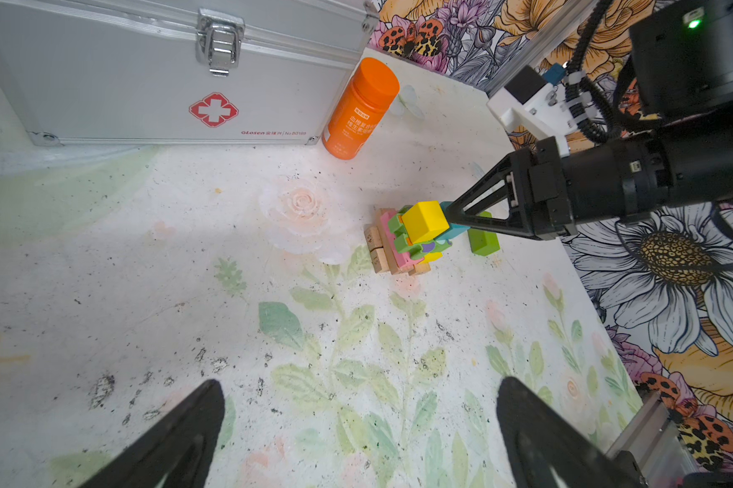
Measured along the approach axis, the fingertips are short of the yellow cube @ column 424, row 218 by 19.3 cm.
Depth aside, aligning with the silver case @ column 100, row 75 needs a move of 18.0 cm left and 9.3 cm up.
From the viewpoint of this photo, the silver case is 19.6 cm away.
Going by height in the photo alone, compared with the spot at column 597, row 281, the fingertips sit lower.
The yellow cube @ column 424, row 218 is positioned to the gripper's right.
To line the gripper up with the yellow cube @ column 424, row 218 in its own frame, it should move 6.3 cm right and 2.2 cm down.
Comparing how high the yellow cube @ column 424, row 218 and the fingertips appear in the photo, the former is higher.
